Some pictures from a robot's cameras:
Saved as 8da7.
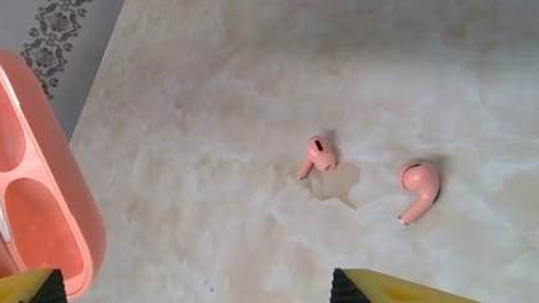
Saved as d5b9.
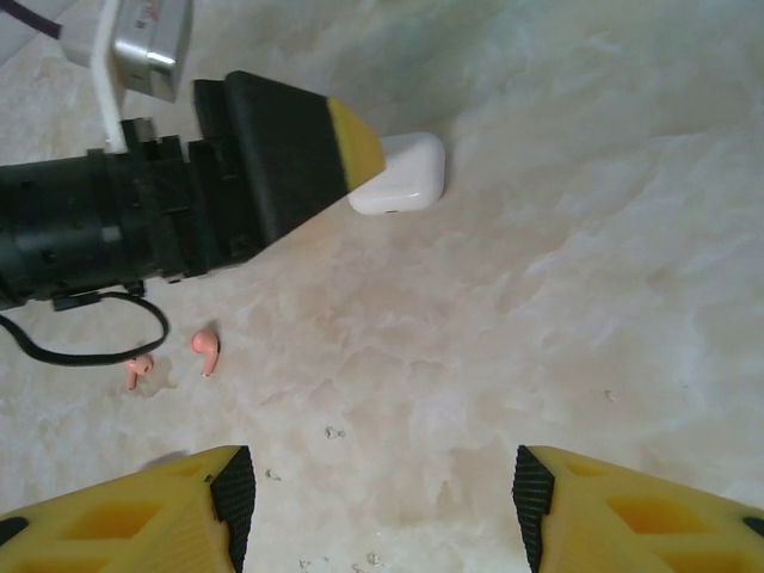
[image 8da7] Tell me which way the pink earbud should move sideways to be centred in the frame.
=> left
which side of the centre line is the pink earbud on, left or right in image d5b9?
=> left
